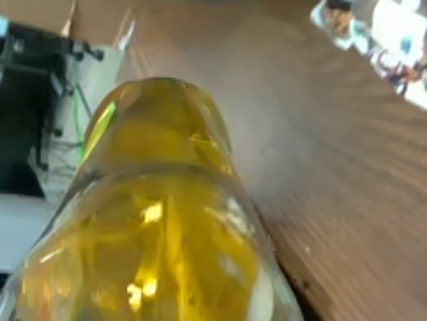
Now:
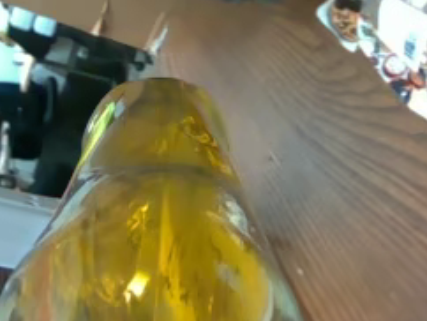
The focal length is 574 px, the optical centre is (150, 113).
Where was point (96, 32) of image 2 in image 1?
[65, 33]
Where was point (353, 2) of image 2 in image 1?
[344, 3]
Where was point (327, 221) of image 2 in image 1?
[331, 202]
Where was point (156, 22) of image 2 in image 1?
[122, 19]
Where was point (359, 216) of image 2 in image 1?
[362, 195]
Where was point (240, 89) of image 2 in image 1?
[226, 83]
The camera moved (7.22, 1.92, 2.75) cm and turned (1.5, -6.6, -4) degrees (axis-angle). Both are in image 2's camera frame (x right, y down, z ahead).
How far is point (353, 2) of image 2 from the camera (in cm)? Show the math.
Same point in image 1: (344, 3)
Lens distortion: small
Without the rotation = (344, 3) rotated by (-1.5, 6.6, 4) degrees = (427, 30)
Disparity in x = 427 − 353 = 74 px
Pixels from centre = 427 − 150 = 277 px
Depth = (focal length × move right − pixels from centre × move ahead) ÷ disparity = (574 × 7.22 − 277 × 2.75) ÷ 74 = (4144.28 − 761.75) ÷ 74 = 3382.53 ÷ 74 = 45.7 cm
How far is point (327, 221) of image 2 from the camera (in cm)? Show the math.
Same point in image 1: (331, 202)
Lens distortion: small
Without the rotation = (331, 202) rotated by (-1.5, 6.6, 4) degrees = (400, 237)
Disparity in x = 400 − 327 = 73 px
Pixels from centre = 400 − 150 = 250 px
Depth = (focal length × move right − pixels from centre × move ahead) ÷ disparity = (574 × 7.22 − 250 × 2.75) ÷ 73 = (4144.28 − 687.5) ÷ 73 = 3456.78 ÷ 73 = 47.4 cm
